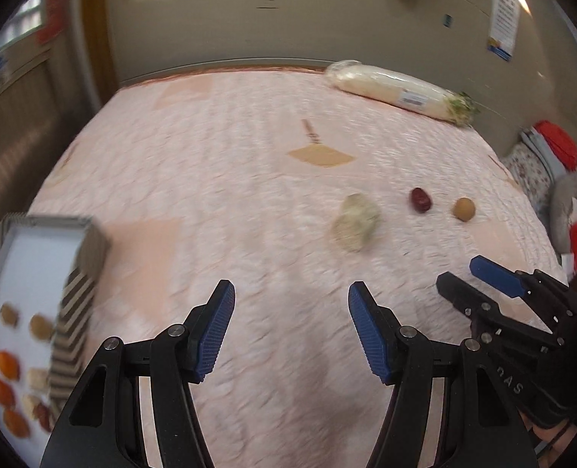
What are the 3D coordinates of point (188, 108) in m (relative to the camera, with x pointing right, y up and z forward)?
(-0.157, 0.198, 0.306)

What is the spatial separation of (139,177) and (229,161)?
104 millimetres

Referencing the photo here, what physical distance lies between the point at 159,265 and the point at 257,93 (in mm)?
325

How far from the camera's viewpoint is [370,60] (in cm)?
54.0

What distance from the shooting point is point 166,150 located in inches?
9.60

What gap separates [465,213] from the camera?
0.206 m

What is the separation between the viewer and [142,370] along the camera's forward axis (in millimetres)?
61

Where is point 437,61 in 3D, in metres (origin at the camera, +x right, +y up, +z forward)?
(0.507, 0.586, 0.508)

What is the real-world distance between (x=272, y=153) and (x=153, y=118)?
0.218m

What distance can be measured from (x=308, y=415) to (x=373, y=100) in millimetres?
468

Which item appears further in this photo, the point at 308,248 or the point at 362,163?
the point at 362,163

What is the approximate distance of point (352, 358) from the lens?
13.8 centimetres

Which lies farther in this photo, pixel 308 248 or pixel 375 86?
pixel 375 86

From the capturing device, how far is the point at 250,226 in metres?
0.191

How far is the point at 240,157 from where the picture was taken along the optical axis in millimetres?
241

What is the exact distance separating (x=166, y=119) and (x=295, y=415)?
384 mm

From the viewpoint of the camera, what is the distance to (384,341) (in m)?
0.072

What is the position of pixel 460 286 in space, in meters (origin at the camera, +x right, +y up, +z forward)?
(0.115, -0.036, 0.123)

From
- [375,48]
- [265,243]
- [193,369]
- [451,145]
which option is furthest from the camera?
[375,48]

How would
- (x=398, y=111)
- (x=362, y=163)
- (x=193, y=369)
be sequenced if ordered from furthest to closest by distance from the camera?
(x=398, y=111)
(x=362, y=163)
(x=193, y=369)

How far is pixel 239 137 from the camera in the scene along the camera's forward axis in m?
0.262

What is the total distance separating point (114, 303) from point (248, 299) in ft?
0.358

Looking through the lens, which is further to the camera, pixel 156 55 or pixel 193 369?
pixel 156 55
